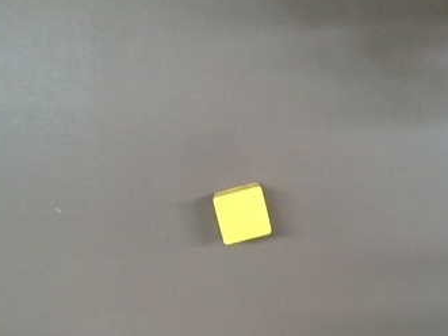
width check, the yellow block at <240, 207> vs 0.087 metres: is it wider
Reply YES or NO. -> NO
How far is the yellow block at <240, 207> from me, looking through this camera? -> The depth is 51.9 centimetres.
